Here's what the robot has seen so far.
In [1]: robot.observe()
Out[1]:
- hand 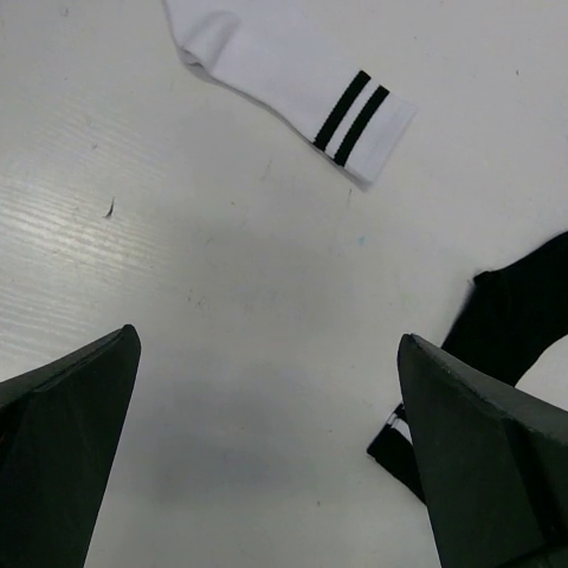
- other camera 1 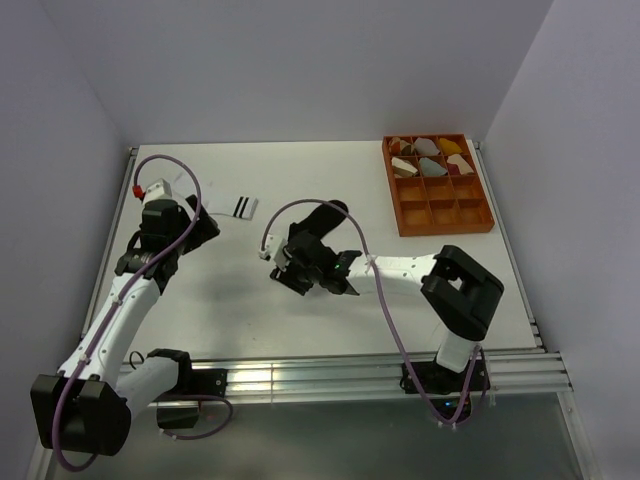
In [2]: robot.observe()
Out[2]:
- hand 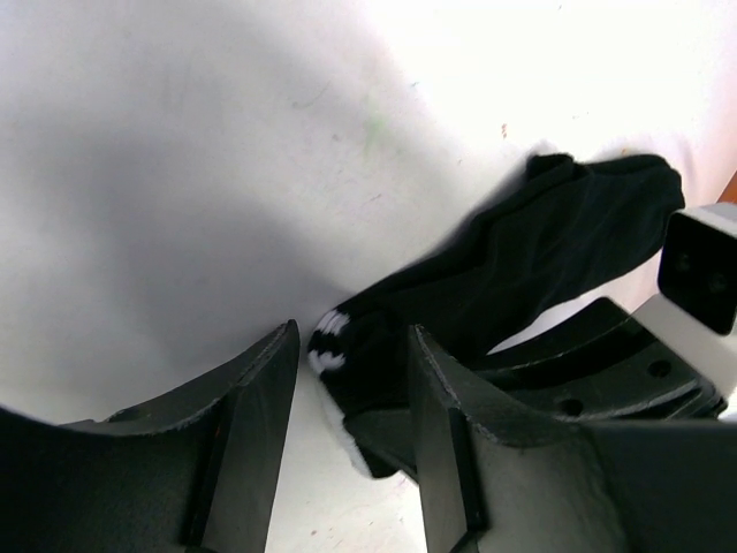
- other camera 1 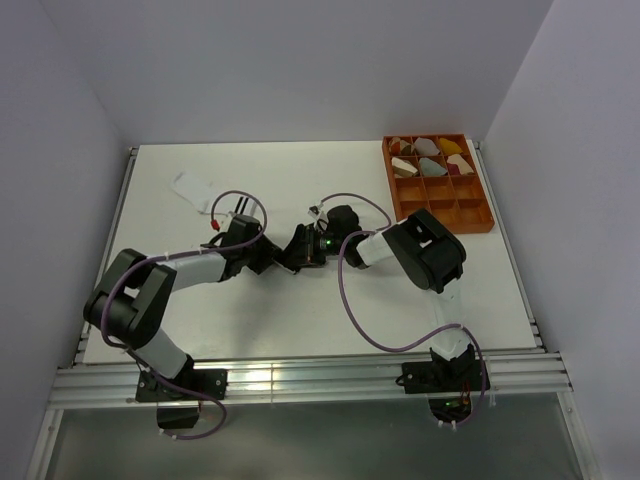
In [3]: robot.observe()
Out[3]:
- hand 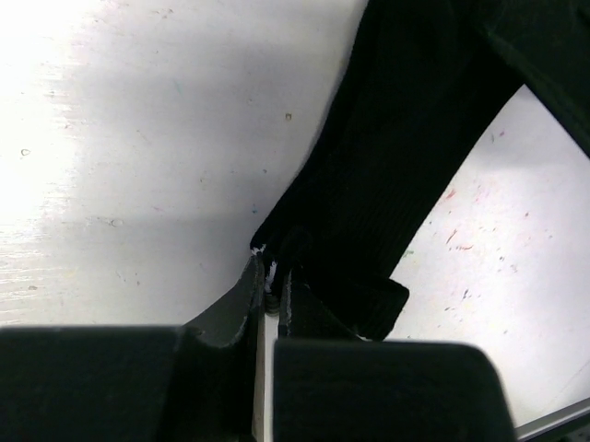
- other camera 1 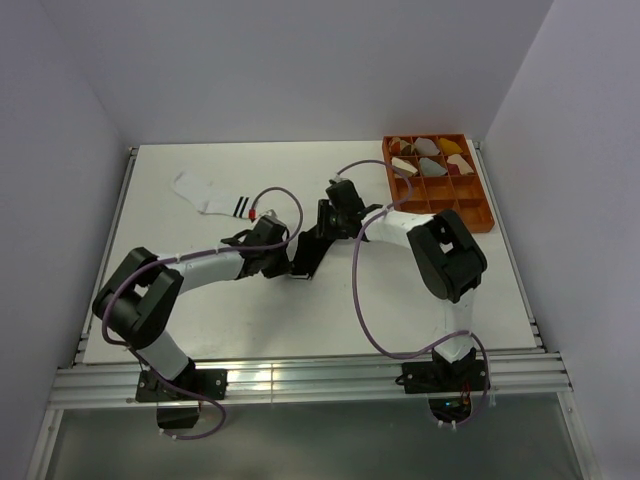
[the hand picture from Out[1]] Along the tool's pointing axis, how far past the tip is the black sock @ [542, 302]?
Roughly 6.4 inches.

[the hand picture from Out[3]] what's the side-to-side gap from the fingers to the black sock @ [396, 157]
Approximately 2.1 inches right.

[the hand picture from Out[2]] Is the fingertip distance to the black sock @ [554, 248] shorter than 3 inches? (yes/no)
No.

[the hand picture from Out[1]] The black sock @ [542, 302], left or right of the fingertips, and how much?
Close to 8.8 inches right.

